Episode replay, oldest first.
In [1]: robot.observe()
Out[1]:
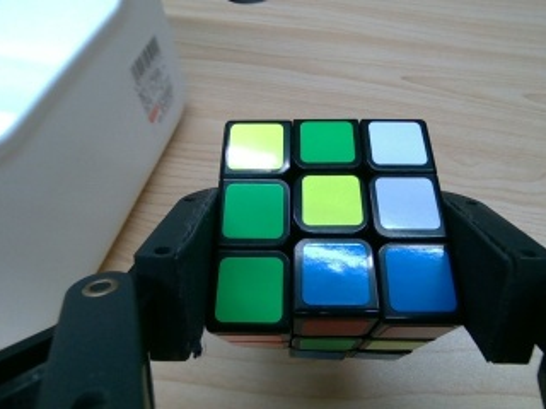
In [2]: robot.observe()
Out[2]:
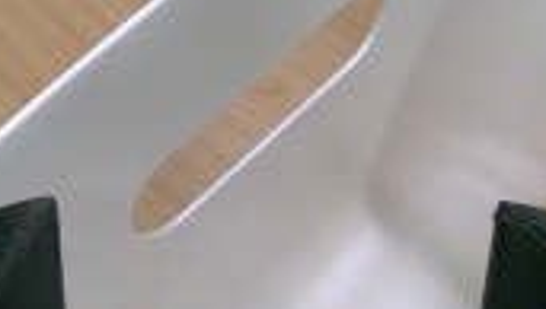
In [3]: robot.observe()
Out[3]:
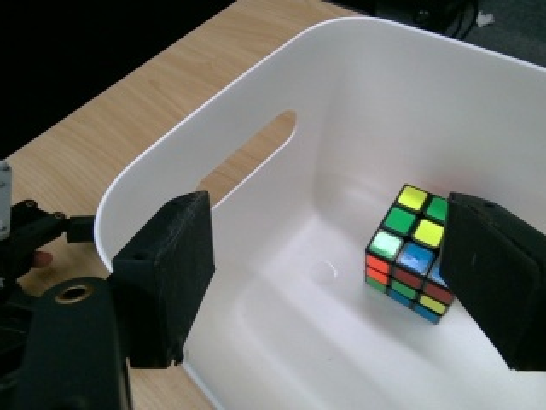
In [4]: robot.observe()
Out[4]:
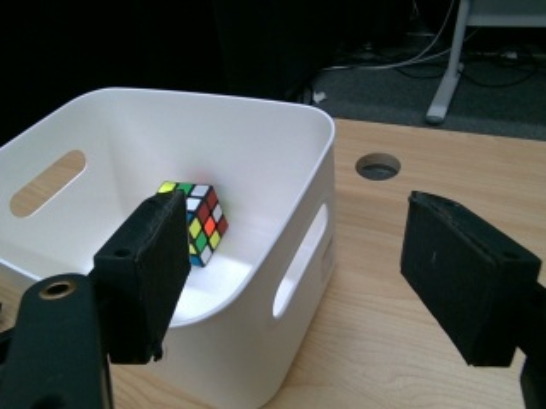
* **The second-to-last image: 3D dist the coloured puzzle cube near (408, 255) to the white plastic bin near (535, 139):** 87 millimetres
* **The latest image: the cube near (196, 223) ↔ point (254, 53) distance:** 1354 millimetres
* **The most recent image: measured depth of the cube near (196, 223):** 328 millimetres
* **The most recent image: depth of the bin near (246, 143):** 313 millimetres
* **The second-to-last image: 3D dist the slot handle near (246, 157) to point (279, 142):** 34 millimetres
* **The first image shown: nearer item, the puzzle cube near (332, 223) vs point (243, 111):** the puzzle cube near (332, 223)
